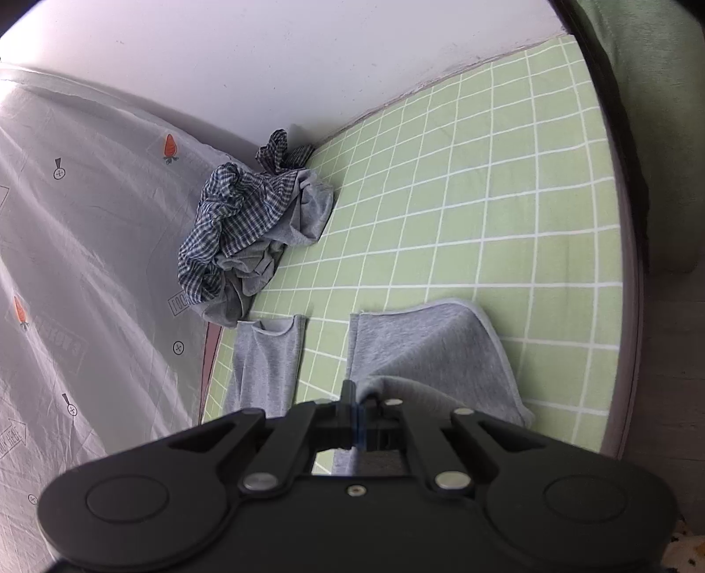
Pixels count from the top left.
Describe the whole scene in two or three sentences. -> A black two-sided gripper reaches over a light green surface with a white grid pattern, where grey pieces of cloth are lying. A crumpled heap of dark checked and grey fabric sits near a pale wall. On the left is a whitish-grey covering printed with small carrots and other little drawings.
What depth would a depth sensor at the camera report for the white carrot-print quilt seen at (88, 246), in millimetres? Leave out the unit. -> 480
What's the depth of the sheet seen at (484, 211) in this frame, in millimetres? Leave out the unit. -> 239
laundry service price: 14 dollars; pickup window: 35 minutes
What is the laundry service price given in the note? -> 14 dollars
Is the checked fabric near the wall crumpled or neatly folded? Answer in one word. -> Crumpled
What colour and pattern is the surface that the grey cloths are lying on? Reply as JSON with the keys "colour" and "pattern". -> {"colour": "light green", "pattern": "white grid lines"}
